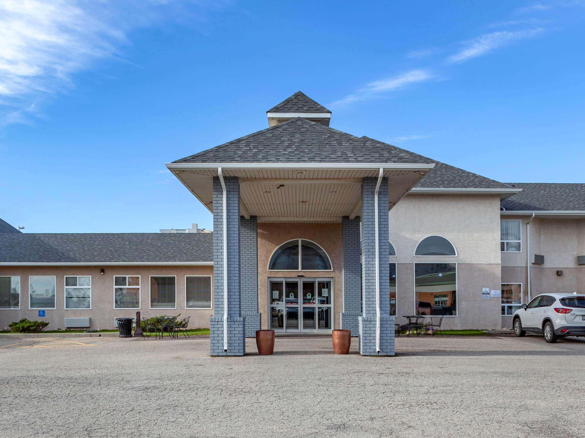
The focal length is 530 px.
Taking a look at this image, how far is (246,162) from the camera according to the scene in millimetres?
12654

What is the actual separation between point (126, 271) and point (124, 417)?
59.4 feet

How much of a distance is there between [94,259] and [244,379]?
16.8m

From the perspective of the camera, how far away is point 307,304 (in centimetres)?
2140

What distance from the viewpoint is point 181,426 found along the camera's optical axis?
21.8ft

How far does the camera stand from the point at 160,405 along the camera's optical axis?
7.73m

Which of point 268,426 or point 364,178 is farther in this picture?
point 364,178

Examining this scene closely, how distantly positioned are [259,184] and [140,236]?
1470 cm

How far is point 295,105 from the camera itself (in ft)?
71.1

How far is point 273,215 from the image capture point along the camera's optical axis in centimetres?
1984

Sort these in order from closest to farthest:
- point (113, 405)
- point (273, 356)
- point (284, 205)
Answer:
point (113, 405), point (273, 356), point (284, 205)

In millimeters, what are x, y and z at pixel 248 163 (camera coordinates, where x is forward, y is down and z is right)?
(12606, -1312, -1034)

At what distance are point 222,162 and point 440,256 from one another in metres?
12.4

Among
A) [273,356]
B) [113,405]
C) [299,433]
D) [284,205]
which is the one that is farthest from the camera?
[284,205]

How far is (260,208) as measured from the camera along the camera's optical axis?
18.5 m

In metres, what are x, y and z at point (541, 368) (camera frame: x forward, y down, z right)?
(11.10, 3.13, 5.22)

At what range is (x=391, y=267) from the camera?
2175cm

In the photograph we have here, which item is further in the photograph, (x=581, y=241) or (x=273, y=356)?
(x=581, y=241)

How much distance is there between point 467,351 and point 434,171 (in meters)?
10.8

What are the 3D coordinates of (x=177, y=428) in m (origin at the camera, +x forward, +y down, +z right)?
(6.58, 2.58, -1.41)

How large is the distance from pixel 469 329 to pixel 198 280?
12.0 m

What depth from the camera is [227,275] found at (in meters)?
12.9
